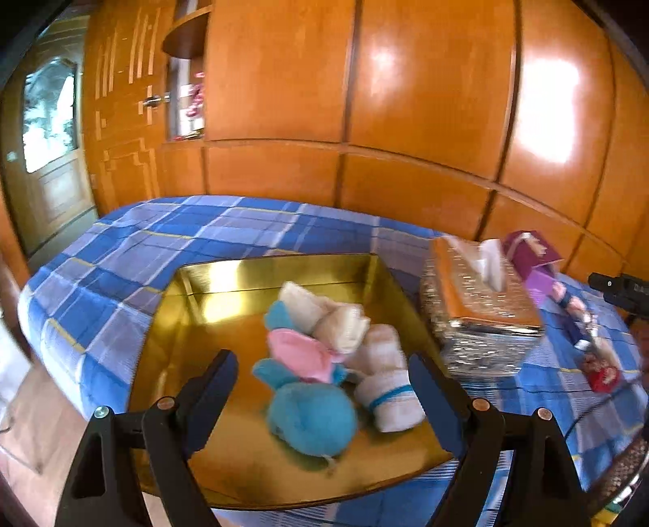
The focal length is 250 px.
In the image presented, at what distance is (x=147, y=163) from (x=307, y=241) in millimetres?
1199

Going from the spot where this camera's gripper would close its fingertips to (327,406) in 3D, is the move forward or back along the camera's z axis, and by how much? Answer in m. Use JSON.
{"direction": "forward", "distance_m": 0.022}

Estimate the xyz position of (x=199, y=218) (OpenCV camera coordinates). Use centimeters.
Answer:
(-28.6, -15.3, 51.8)

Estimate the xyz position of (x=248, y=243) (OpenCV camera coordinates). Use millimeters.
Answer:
(-135, -73, 436)

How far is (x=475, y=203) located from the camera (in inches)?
20.03

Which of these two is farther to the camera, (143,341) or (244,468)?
(143,341)

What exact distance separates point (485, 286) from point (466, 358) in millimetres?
75

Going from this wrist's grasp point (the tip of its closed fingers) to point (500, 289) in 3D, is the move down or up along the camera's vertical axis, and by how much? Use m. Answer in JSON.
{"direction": "up", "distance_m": 0.029}

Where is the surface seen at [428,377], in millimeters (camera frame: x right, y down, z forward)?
(42, 37, 88)

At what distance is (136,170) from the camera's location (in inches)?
39.50

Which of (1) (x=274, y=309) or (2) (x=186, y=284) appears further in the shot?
(2) (x=186, y=284)

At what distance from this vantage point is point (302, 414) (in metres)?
0.147

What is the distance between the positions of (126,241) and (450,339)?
618mm

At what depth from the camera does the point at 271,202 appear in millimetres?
594

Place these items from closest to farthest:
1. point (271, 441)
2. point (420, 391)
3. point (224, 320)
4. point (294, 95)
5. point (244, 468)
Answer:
point (420, 391) < point (244, 468) < point (271, 441) < point (224, 320) < point (294, 95)

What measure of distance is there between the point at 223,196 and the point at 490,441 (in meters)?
0.712

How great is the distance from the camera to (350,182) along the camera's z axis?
0.558 m

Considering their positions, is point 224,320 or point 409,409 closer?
point 409,409

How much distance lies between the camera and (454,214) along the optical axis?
54.1 cm

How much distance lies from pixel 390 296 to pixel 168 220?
1.753 ft

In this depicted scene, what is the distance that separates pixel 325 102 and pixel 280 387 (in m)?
0.556

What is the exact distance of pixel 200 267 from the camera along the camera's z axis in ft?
0.989

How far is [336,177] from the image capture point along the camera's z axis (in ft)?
1.827

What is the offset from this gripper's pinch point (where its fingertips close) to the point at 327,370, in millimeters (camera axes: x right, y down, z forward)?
(4, 36, 67)

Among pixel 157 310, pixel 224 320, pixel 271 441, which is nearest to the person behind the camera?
pixel 271 441

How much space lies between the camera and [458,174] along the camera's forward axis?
1.572 feet

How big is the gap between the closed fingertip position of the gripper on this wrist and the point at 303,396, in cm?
4.9
